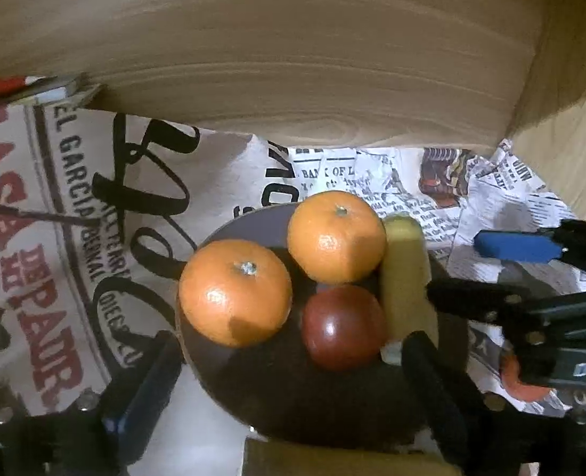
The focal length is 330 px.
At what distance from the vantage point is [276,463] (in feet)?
0.335

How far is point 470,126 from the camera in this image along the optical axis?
14.51 inches

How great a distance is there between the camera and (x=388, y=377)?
179 millimetres

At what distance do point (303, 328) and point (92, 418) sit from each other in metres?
0.120

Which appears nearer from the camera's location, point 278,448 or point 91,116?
point 278,448

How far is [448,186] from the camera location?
0.378 m

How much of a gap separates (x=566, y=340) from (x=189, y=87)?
298 mm

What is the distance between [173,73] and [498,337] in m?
0.341

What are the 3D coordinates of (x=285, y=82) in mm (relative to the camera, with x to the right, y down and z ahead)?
(-6, -142, 274)

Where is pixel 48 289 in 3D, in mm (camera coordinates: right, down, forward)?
(-165, 33, 174)

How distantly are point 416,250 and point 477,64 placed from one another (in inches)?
10.52

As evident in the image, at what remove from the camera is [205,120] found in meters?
0.275

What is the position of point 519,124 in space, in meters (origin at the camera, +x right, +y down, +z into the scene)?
(0.317, -0.161, 0.359)

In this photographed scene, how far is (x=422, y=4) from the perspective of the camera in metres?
0.243

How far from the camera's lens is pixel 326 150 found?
330 mm

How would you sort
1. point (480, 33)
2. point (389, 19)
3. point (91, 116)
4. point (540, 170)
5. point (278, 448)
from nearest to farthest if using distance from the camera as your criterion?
1. point (278, 448)
2. point (91, 116)
3. point (389, 19)
4. point (480, 33)
5. point (540, 170)

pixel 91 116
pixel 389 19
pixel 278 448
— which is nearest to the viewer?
pixel 278 448

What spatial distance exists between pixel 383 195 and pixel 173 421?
293 mm

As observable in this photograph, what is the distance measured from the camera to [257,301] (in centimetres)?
16.4

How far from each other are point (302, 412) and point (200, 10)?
0.942ft

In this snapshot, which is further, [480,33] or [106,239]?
[480,33]

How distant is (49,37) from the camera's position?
0.554 feet

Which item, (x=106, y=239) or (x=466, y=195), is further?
(x=466, y=195)
